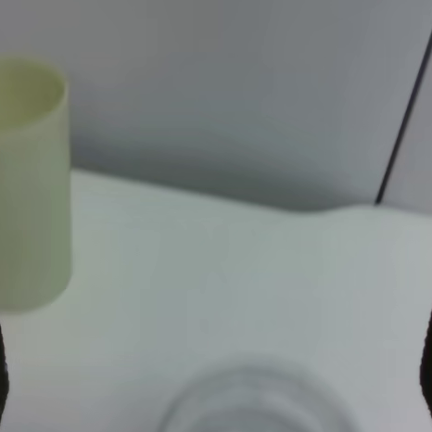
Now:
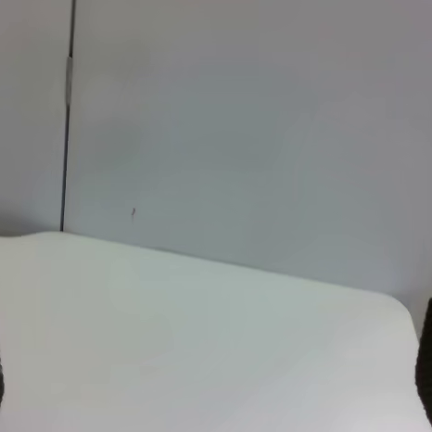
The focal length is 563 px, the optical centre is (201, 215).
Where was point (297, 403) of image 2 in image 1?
out of view
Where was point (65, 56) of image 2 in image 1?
out of view
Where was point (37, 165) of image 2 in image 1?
[367, 89]
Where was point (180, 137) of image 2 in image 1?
out of view
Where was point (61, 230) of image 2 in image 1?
[377, 202]
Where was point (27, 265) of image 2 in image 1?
[351, 253]
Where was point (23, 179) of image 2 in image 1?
[336, 117]
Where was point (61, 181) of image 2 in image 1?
[401, 115]
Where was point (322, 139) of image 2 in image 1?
out of view
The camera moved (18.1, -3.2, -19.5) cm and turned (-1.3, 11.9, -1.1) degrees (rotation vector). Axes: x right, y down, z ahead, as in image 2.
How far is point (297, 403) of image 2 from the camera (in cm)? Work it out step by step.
In image 1: out of view, so can't triangulate
Estimated depth ~ 49.3 cm
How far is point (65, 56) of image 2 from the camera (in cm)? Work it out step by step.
In image 1: out of view, so can't triangulate
Estimated depth ~ 45.2 cm
